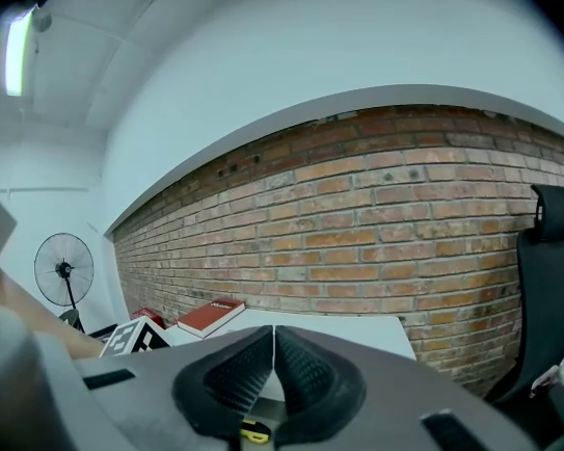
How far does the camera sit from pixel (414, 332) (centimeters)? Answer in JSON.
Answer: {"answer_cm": 36.2}
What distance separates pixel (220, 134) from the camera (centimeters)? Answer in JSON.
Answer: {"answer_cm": 49.1}
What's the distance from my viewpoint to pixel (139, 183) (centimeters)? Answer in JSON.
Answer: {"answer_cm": 76.5}
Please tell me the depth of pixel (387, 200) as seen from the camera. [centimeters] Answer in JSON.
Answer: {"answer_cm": 42.2}
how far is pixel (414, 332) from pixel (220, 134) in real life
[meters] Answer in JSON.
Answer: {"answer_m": 0.944}
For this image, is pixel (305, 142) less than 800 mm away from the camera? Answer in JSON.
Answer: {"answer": true}
